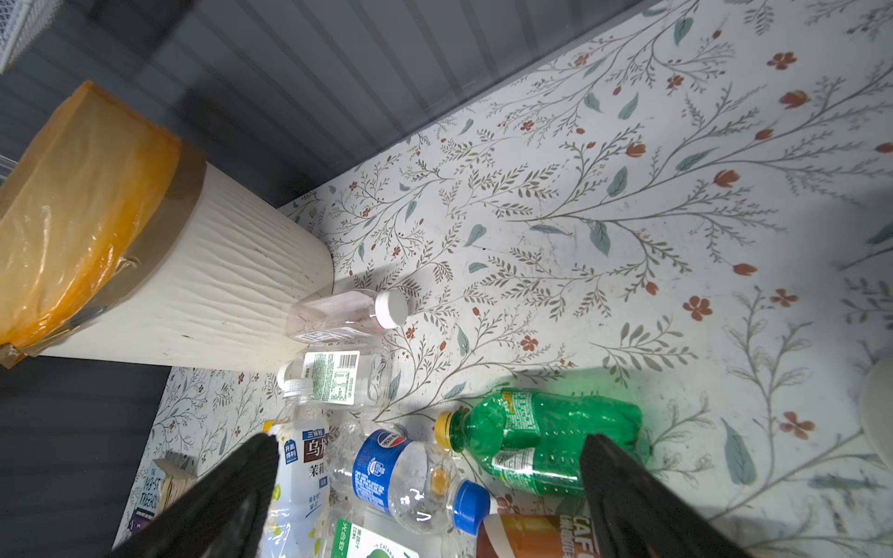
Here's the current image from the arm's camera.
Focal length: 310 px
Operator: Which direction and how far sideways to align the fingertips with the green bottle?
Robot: Right 80 millimetres
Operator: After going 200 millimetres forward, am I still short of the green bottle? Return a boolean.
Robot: False
